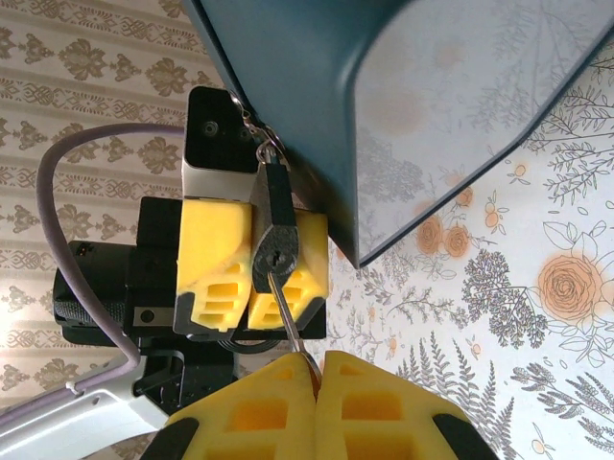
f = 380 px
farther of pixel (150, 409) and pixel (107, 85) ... Pixel (107, 85).
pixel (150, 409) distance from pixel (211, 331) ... 175 millimetres.
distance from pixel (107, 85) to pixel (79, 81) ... 45 millimetres.
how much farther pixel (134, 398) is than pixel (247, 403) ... 199 millimetres.
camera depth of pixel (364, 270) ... 490 millimetres.
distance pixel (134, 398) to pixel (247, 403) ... 247 millimetres.
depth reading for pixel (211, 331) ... 151 millimetres.
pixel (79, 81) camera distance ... 636 millimetres.
